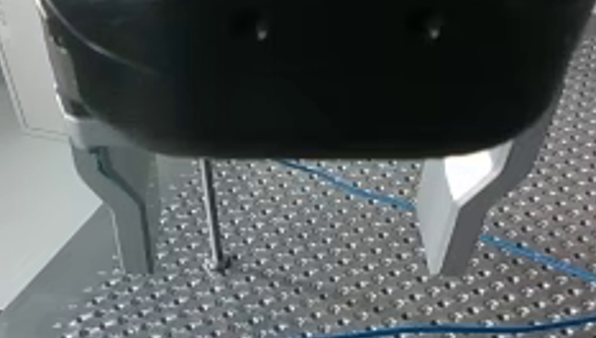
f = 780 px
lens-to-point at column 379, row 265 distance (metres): 0.590
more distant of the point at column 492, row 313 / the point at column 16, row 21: point at column 16, row 21
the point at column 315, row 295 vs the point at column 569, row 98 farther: point at column 569, row 98
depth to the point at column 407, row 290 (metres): 0.566
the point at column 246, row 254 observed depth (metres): 0.607
